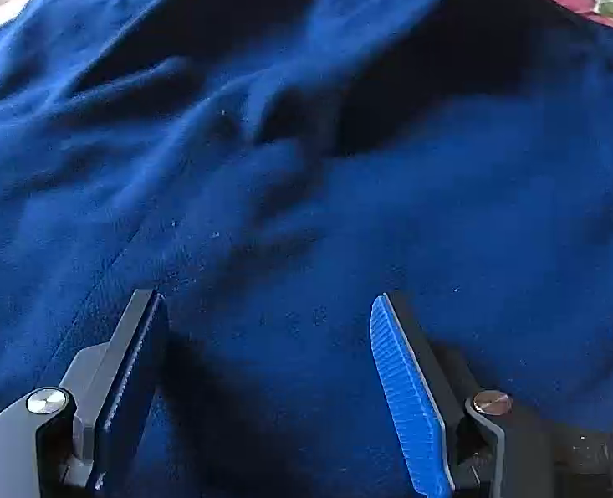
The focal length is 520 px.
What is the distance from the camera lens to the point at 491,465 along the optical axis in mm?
74

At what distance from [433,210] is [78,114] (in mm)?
145

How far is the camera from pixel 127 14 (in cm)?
26.3

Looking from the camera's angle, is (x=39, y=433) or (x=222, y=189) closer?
(x=39, y=433)

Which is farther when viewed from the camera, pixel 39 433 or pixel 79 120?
pixel 79 120

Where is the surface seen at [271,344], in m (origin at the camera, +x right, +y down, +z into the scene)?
(-0.009, 0.026, 0.138)

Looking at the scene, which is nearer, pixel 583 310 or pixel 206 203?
pixel 583 310

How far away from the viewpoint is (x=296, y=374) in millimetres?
134

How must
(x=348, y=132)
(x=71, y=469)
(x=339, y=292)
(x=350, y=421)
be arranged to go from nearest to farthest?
1. (x=71, y=469)
2. (x=350, y=421)
3. (x=339, y=292)
4. (x=348, y=132)

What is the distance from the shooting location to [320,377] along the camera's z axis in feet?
0.437

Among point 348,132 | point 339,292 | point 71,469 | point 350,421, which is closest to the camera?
point 71,469

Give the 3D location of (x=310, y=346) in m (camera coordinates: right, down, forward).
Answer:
(0.001, 0.026, 0.139)

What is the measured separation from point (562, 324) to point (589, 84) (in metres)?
0.135

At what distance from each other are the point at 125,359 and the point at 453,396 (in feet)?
0.197

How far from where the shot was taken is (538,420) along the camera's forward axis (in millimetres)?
77

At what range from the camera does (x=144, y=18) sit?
229 millimetres

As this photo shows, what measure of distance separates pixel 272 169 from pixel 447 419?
0.377 ft

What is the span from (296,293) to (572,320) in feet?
0.268

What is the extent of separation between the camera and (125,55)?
223 mm

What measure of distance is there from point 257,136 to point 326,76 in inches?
1.43

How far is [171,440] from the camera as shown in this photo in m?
0.123

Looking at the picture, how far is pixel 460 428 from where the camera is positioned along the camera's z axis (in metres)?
0.079

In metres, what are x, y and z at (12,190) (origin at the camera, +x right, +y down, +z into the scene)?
(-0.104, -0.018, 0.163)
